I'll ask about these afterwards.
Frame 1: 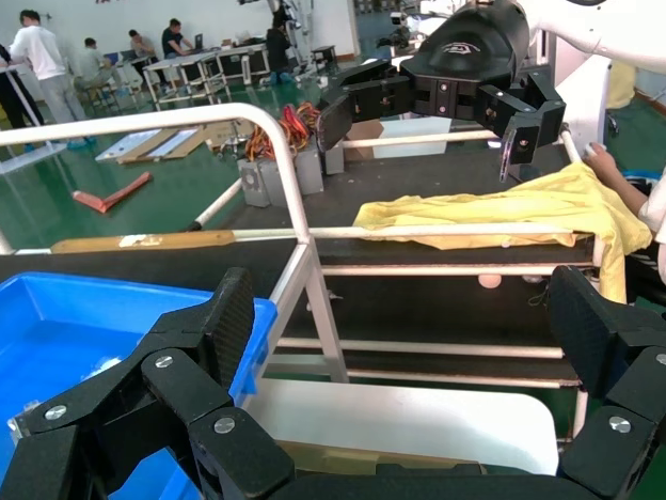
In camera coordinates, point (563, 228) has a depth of 101 cm.
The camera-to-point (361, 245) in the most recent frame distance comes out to 119 cm.
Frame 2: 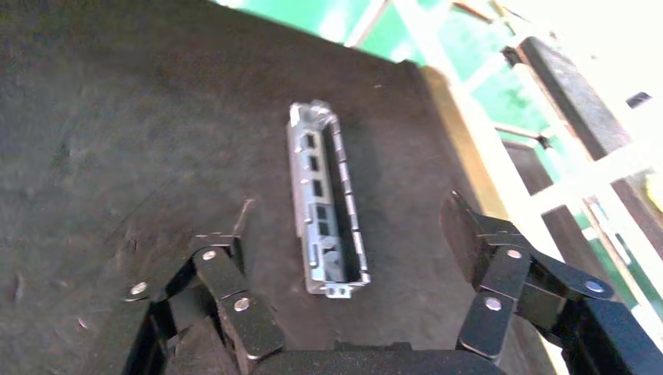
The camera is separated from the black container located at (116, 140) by 19 cm.
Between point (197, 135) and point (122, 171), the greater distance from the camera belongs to point (197, 135).
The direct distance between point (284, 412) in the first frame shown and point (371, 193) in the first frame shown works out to 91 cm.
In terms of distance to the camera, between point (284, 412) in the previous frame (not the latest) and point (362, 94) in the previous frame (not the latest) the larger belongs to point (284, 412) in the previous frame (not the latest).
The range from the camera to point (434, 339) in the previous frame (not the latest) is 143 cm.
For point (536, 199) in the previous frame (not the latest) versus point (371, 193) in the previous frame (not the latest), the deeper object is point (371, 193) in the previous frame (not the latest).
